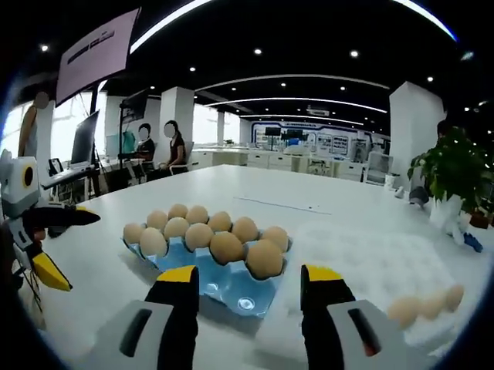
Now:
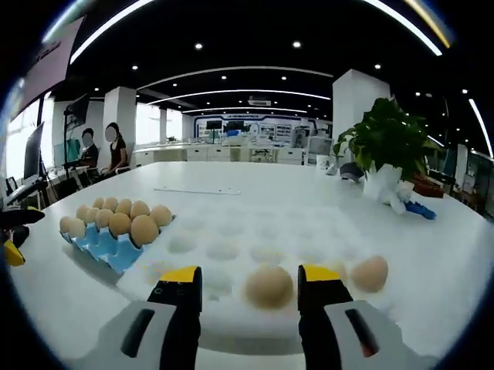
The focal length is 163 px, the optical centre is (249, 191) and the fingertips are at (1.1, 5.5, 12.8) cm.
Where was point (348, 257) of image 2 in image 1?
[440, 287]
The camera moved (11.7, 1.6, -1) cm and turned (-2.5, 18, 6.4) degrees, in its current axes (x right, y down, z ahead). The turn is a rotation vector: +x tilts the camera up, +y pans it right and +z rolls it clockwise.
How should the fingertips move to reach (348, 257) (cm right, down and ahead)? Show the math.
Match in image 1: (440, 287)
Lens distortion: too large to triangulate
Depth ≈ 15.8 cm
Right of the camera ≈ 11.9 cm
Down from the camera ≈ 8.0 cm
From the fingertips = (right, down, depth) - fingertips = (11.9, 8.0, 15.8) - (1.1, 5.5, 12.8) = (10.8, 2.5, 3.0) cm
Between the fingers? no
